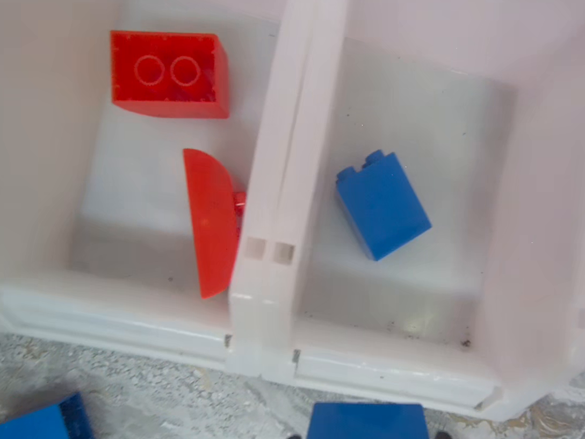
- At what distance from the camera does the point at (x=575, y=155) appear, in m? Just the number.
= 0.127
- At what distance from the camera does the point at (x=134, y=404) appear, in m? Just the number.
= 0.208
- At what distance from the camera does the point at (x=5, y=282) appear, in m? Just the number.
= 0.175
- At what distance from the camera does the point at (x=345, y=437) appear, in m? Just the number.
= 0.086
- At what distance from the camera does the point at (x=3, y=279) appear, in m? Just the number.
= 0.176
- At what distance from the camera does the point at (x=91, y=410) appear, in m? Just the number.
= 0.210
